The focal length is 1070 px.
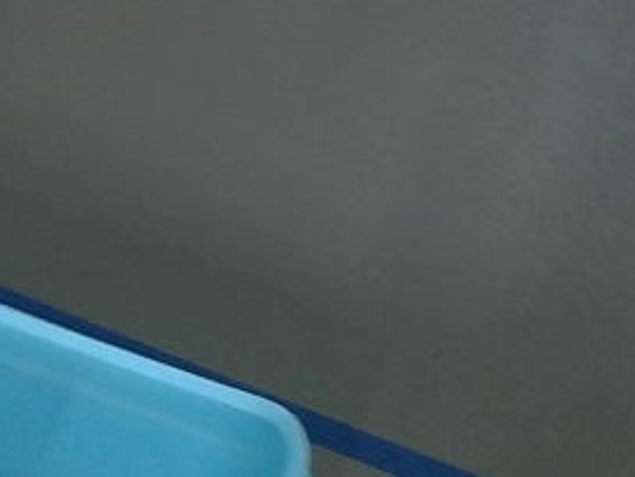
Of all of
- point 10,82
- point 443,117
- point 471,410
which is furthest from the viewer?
point 10,82

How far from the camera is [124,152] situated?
0.398 m

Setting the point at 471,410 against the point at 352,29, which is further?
the point at 352,29

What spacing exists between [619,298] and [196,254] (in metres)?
0.148

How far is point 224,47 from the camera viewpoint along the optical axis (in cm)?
40.6

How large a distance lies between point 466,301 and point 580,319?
0.039 m

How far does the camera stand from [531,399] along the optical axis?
356mm

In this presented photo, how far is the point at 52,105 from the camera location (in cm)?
40.8

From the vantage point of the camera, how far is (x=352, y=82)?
396mm

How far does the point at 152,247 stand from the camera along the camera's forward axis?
15.22 inches

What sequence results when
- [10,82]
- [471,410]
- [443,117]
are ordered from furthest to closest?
1. [10,82]
2. [443,117]
3. [471,410]

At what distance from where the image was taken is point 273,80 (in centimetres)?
39.9

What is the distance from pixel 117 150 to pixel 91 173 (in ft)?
0.042

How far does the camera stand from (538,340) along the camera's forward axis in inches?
14.24

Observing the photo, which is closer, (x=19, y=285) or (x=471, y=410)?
(x=471, y=410)

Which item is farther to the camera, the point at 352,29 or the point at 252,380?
the point at 352,29

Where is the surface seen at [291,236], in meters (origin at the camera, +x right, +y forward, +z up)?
(-0.009, 0.381, 0.001)

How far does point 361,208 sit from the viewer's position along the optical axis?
1.251ft

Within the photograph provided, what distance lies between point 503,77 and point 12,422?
212 mm

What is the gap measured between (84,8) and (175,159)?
7.3 centimetres

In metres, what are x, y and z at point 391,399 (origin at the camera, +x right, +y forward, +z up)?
(0.025, 0.362, -0.055)

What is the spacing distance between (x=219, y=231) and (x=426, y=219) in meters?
0.074

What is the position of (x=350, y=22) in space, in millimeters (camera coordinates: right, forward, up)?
(12, 403, 79)
